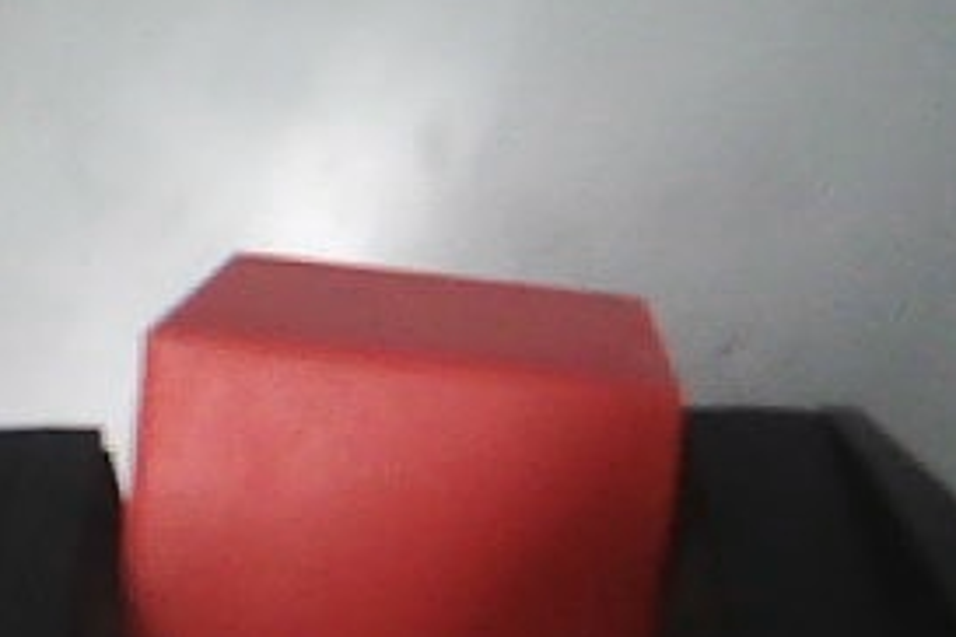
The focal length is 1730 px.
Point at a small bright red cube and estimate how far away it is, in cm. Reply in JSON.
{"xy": [404, 502], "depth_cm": 10.0}
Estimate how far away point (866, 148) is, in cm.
21.6
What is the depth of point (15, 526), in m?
0.098
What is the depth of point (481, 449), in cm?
10.0
